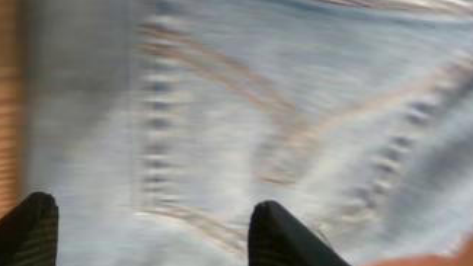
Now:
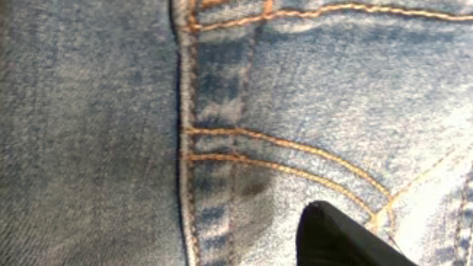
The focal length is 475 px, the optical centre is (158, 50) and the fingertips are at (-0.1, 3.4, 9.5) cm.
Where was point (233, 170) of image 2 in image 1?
[172, 63]
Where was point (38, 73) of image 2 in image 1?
out of view
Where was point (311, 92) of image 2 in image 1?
[230, 26]
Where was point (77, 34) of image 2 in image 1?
out of view
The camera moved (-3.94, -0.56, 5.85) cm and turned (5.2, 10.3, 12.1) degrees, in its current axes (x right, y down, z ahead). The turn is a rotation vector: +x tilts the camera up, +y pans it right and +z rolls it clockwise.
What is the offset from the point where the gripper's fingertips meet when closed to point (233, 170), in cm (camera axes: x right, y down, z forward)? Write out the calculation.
Match in image 1: (172, 63)
Lens distortion: small
With the camera's turn undone = (172, 63) rotated by (-5.2, -10.3, -12.1) degrees = (94, 112)
Shift in x = 94 - 233 = -139 px
Pixels from centre = 94 - 158 = -64 px
Depth = (focal length * move right - pixels from centre * move ahead) / shift = (475 * (-3.94) - (-64) * 5.85) / (-139) = (-1871.5 - (-374.4)) / (-139) = -1497.1 / (-139) = 10.8 cm
Right of the camera = (x - centre x) * depth / focal length = (233 - 158) * 10.8 / 475 = 1.7 cm
Down from the camera = (y - centre y) * depth / focal length = (170 - 50) * 10.8 / 475 = 2.7 cm
Offset = (right, down, depth) - fingertips = (1.7, 2.7, 10.8) - (-0.1, 3.4, 9.5) = (1.8, -0.7, 1.3) cm
Between the fingers? maybe
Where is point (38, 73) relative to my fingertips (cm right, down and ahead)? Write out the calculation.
Match in image 1: out of view, so can't triangulate
Depth by eye: about 8.0 cm
Right of the camera = (x - centre x) * depth / focal length = (38 - 158) * 8.0 / 475 = -2.0 cm
Down from the camera = (y - centre y) * depth / focal length = (73 - 50) * 8.0 / 475 = 0.4 cm
Offset = (right, down, depth) - fingertips = (-2.0, 0.4, 8.0) - (-0.1, 3.4, 9.5) = (-1.9, -3.0, -1.5) cm
Between the fingers? no
